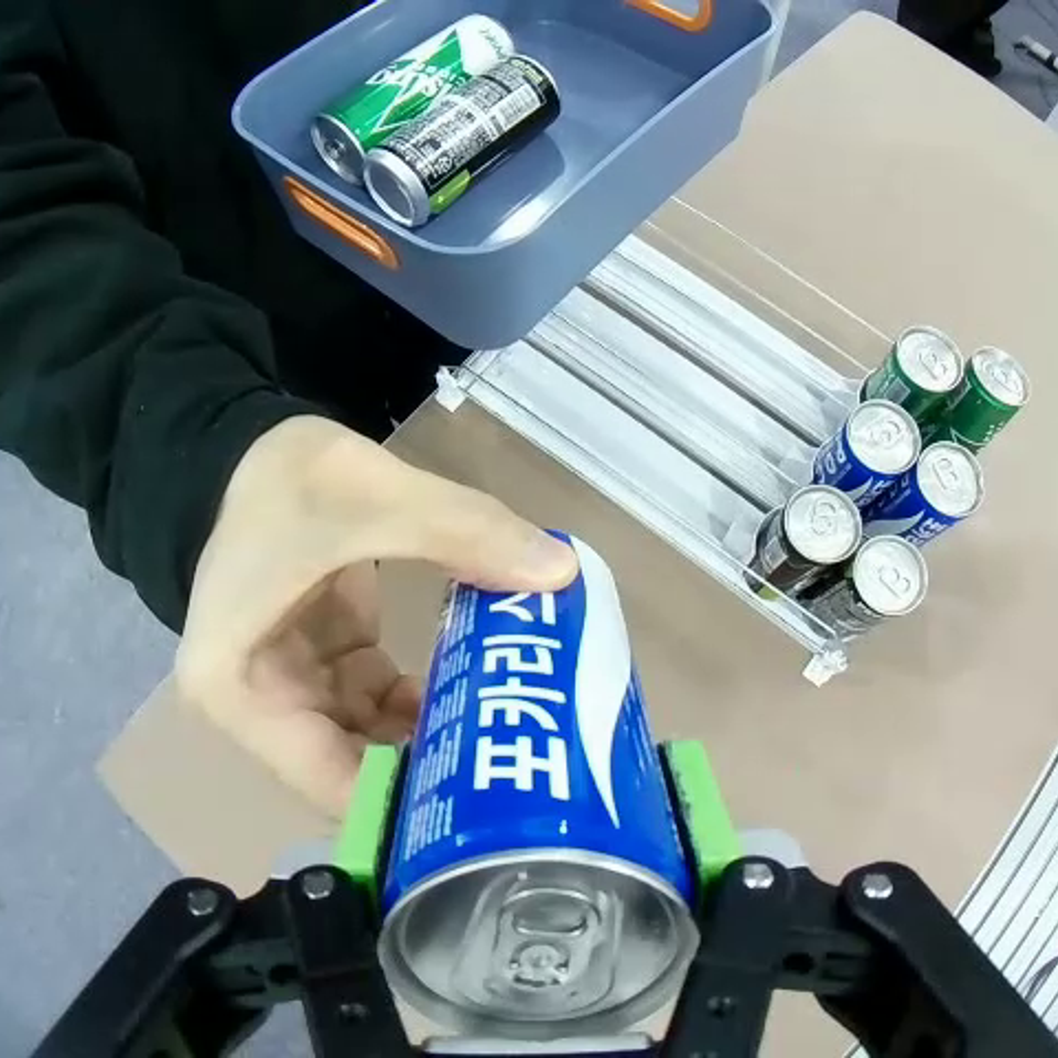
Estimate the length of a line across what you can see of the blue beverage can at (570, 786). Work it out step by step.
Real size ~ 4.3 cm
Edges: (404, 786), (666, 786)
Size in the image = 666 - 404 = 262 px
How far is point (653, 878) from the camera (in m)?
0.102
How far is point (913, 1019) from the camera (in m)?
0.081
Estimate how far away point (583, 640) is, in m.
0.154
